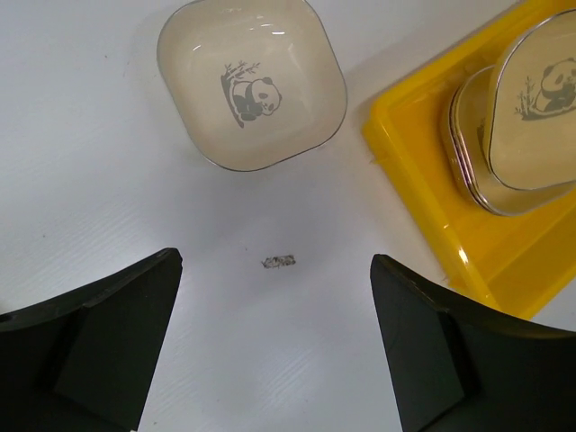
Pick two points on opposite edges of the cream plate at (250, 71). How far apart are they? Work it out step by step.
True span ≈ 15.8 cm
Edges: (177, 106), (330, 43)
Span in the image = √((330 - 177)² + (106 - 43)²) = 165 px
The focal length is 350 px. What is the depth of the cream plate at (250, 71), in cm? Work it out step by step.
Depth = focal length · true span / span in the image = 350 · 15.8 / 165 = 33.5 cm
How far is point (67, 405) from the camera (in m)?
0.08
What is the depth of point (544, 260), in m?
0.36
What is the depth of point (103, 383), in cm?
9.1
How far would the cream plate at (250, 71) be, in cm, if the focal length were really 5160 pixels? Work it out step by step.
Depth = focal length · true span / span in the image = 5160 · 15.8 / 165 = 494.1 cm
